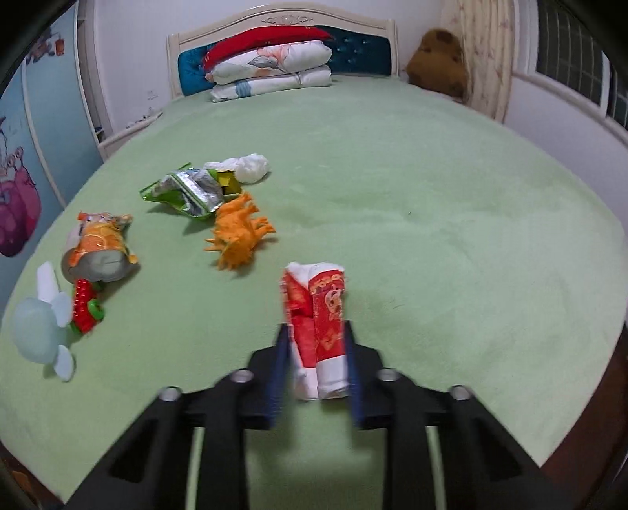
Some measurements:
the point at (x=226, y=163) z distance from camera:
258 mm
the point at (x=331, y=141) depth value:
362 mm
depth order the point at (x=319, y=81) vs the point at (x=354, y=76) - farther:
the point at (x=354, y=76)
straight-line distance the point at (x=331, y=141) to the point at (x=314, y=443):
403 mm
